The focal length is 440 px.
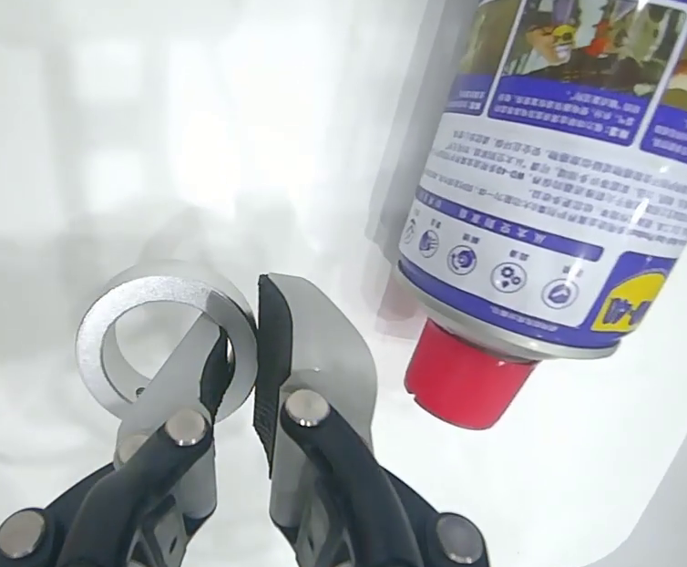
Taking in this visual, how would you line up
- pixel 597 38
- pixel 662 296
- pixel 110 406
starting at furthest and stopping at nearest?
pixel 662 296 > pixel 110 406 > pixel 597 38

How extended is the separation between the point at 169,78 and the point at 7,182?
0.191 ft

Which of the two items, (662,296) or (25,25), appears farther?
(662,296)

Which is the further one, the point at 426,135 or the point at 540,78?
the point at 426,135

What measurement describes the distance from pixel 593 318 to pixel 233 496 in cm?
16.7

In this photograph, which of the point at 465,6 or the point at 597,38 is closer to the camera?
the point at 597,38

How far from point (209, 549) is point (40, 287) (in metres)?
0.160

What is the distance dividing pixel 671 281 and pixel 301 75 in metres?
0.180

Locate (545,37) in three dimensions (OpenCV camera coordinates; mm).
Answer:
(43, -52, 101)

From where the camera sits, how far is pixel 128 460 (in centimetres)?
7.2

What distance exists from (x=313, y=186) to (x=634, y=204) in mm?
83

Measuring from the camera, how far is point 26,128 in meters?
0.110

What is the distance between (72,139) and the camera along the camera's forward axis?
0.379 feet

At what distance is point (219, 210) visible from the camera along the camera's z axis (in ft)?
0.453

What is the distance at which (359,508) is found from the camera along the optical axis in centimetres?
7.1

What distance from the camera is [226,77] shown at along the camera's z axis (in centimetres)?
12.2

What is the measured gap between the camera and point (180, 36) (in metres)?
0.113

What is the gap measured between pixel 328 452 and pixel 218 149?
3.72 inches

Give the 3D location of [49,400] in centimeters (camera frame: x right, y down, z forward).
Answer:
(-11.3, 4.7, 15.0)

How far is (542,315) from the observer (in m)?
0.111

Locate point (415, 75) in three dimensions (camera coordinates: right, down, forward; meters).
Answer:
(0.021, -0.061, 0.137)

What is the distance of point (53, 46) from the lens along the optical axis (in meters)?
0.104

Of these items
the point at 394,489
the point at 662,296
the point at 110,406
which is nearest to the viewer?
the point at 394,489
